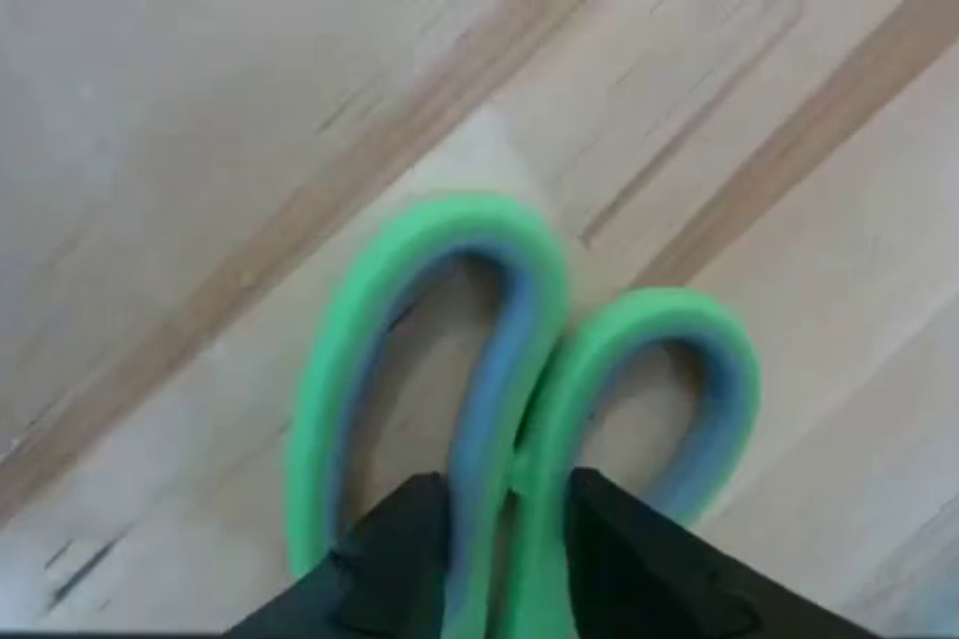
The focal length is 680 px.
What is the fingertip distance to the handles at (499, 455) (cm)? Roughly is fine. 2 centimeters
